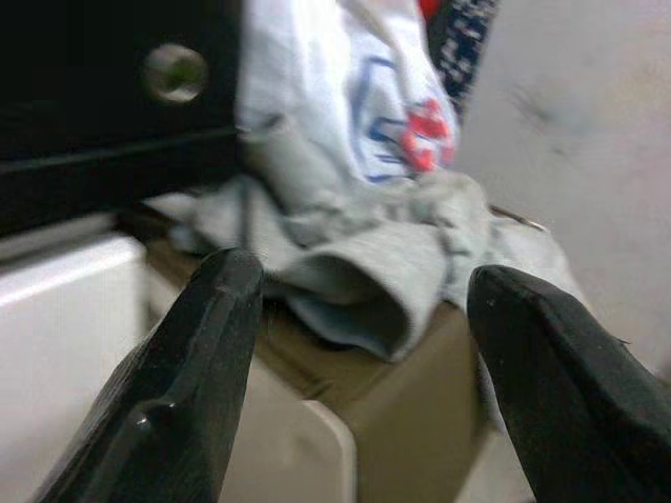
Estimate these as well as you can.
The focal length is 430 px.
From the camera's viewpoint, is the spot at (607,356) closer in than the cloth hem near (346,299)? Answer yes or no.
yes
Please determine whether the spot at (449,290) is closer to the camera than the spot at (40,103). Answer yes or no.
no
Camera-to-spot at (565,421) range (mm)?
roughly 65 mm
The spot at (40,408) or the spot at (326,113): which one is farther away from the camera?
the spot at (326,113)
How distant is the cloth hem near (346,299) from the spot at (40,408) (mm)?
roughly 172 mm
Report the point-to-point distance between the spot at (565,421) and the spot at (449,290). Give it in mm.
roughly 186 mm
